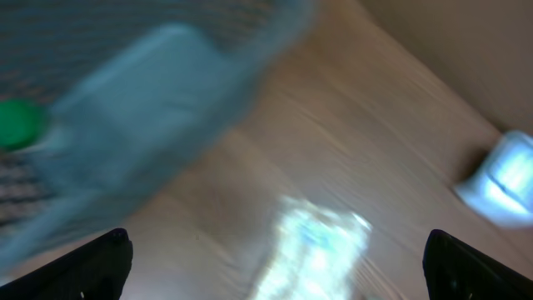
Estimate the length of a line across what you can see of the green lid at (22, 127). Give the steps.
True size: about 6.6 cm
Edge pixels: (22, 99), (22, 147)
Size in the image = 147 - 99 = 48 px
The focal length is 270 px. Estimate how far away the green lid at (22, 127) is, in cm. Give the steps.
Distance = focal length * true size / size in the image = 270 * 6.6 / 48 = 37.1 cm
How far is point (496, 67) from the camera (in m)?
0.471
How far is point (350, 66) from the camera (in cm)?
54.9
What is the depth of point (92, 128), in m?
0.446
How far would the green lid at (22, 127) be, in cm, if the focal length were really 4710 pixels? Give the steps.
Distance = focal length * true size / size in the image = 4710 * 6.6 / 48 = 647.6 cm
